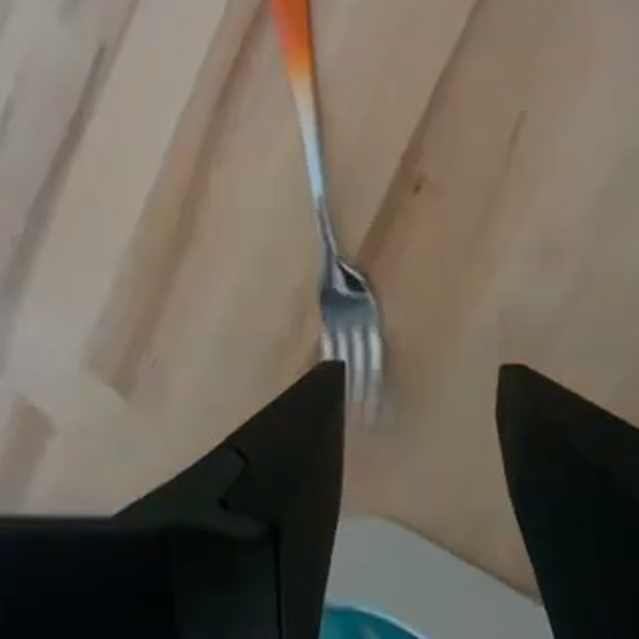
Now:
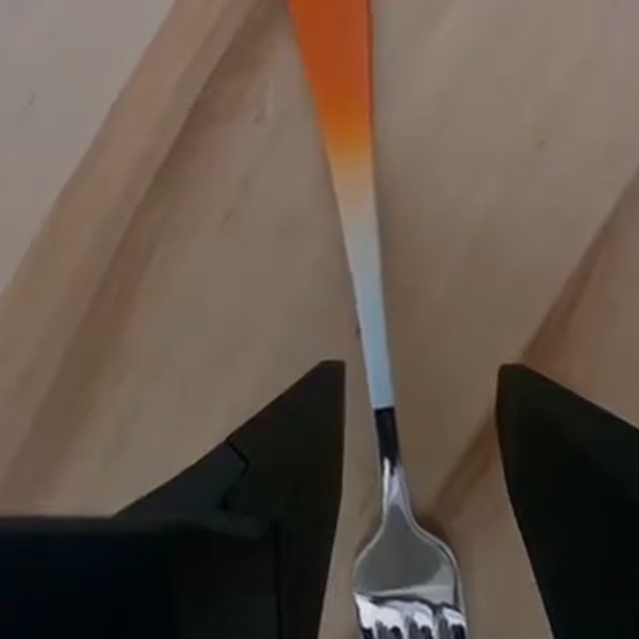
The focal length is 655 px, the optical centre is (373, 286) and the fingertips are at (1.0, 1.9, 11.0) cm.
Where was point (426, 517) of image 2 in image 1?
[353, 263]
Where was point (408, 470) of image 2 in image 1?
[341, 236]
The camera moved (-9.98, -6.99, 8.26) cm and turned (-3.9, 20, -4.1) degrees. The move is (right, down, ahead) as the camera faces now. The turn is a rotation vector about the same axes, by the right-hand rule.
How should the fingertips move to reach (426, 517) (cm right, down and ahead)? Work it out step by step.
In image 1: (353, 263)
Lens distortion: small
Without the rotation = (353, 263) rotated by (3.9, -20, 4.1) degrees = (115, 204)
Shift in y = 204 - 517 = -313 px
Pixels from centre = 204 - 286 = -82 px
Depth = (focal length * move down - pixels from centre * move ahead) / shift = (655 * (-6.99) - (-82) * 8.26) / (-313) = (-4578.45 - (-677.32)) / (-313) = -3901.13 / (-313) = 12.5 cm
Right of the camera = (x - centre x) * depth / focal length = (426 - 373) * 12.5 / 655 = 1.0 cm
Down from the camera = (y - centre y) * depth / focal length = (517 - 286) * 12.5 / 655 = 4.4 cm
From the fingertips = (right, down, depth) - fingertips = (1.0, 4.4, 12.5) - (1.0, 1.9, 11.0) = (0.0, 2.5, 1.5) cm
Would closing now pinch that exact spot? no
